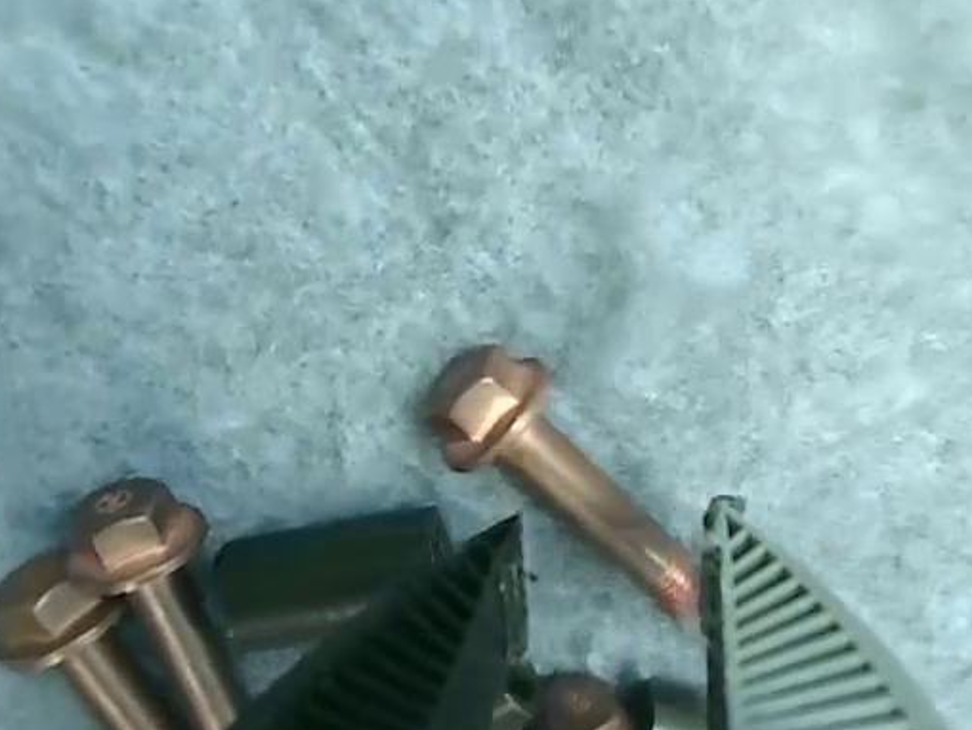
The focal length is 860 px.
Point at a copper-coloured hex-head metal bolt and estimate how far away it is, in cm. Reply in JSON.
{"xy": [50, 623], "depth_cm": 12.5}
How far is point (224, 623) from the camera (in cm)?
12.8
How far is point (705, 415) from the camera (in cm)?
13.8
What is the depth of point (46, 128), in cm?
11.5
